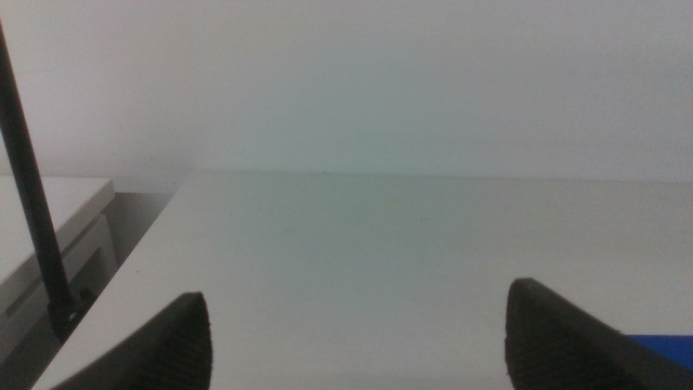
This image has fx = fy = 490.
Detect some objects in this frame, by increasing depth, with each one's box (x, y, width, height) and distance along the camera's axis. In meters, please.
black pole: [0, 23, 83, 318]; 0.462 m
white cabinet: [0, 177, 118, 186]; 0.570 m

